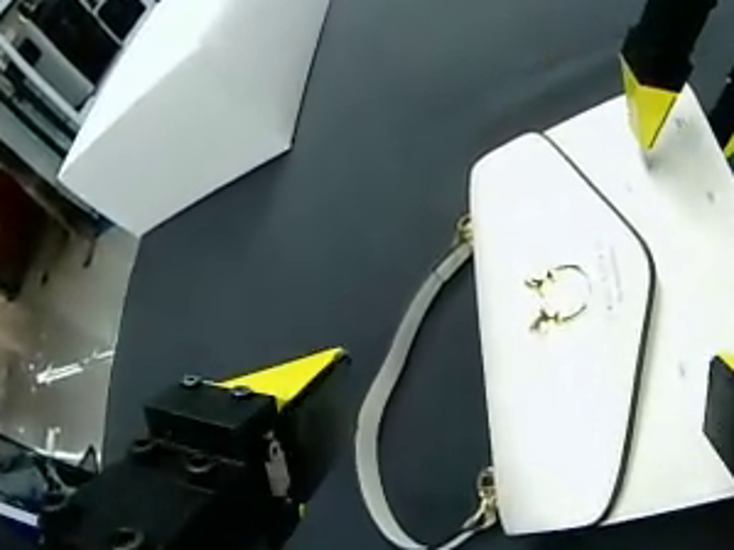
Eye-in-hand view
* **the point at (258, 433) camera range (centimeters):** 8.7
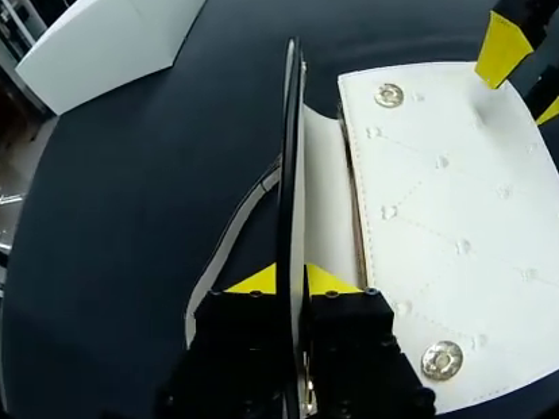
* **the point at (177, 149) camera range (centimeters):** 27.9
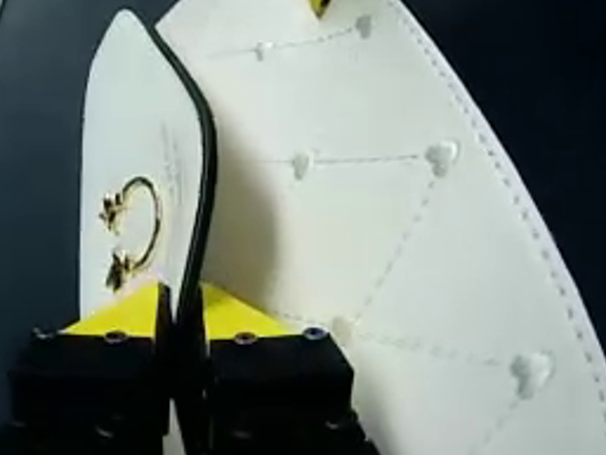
* **the point at (345, 229) camera range (centimeters):** 11.9
